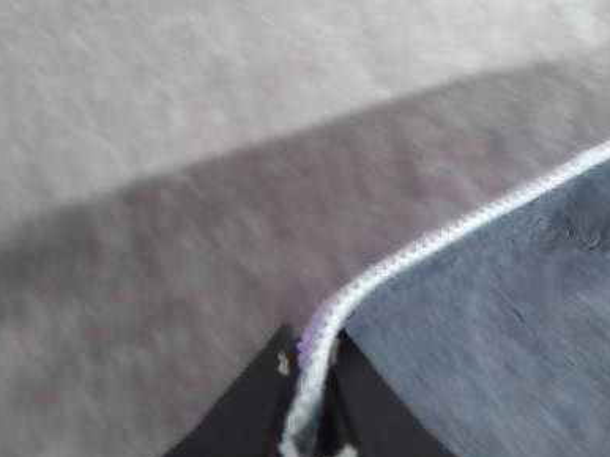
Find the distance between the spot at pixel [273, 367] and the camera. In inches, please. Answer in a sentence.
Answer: The range from the camera to the spot at pixel [273, 367] is 4.2 inches.
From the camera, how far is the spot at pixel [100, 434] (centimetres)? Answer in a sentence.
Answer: Looking through the camera, the spot at pixel [100, 434] is about 14.1 centimetres away.
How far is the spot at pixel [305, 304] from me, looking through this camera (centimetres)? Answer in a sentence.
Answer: The z-distance from the camera to the spot at pixel [305, 304] is 16.9 centimetres.
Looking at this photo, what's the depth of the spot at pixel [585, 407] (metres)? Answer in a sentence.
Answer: From the lens, the spot at pixel [585, 407] is about 0.216 metres away.
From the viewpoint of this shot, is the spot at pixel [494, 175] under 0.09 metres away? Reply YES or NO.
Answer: NO
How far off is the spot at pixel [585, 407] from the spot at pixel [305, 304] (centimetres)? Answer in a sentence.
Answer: The spot at pixel [585, 407] lies at a distance from the spot at pixel [305, 304] of about 10.1 centimetres.
